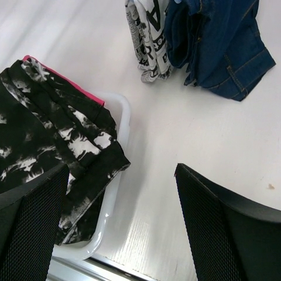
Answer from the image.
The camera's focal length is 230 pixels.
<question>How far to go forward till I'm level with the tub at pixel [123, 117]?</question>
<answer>Approx. 18.3 centimetres.</answer>
